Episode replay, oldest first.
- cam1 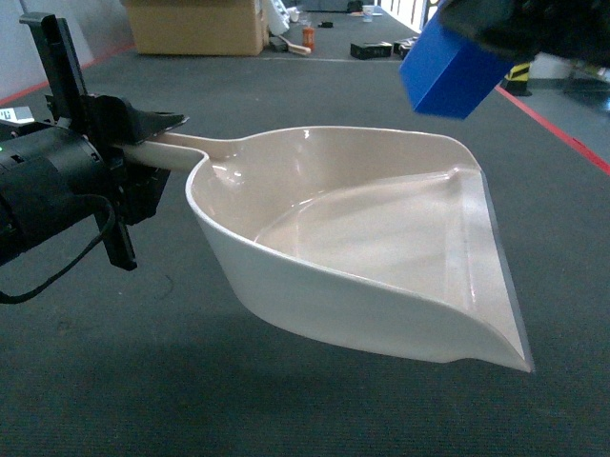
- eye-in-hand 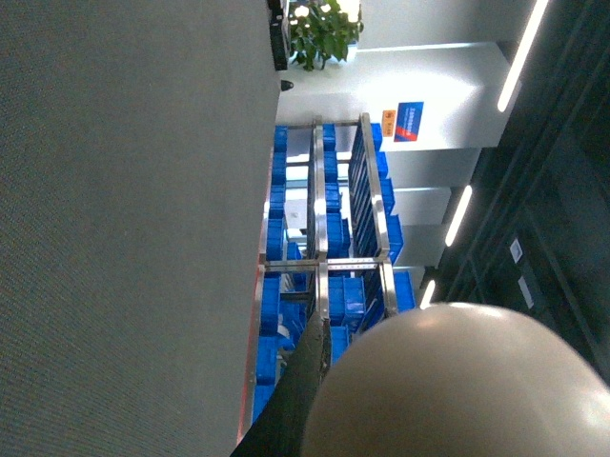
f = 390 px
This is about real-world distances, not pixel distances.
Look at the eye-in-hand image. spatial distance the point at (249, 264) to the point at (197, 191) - 287 mm.
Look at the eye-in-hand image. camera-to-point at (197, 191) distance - 475 mm.
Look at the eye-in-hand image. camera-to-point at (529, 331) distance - 78 mm.
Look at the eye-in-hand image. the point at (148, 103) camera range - 352 mm.
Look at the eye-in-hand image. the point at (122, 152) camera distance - 300 mm.
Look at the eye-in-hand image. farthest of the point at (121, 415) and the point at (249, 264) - The point at (249, 264).
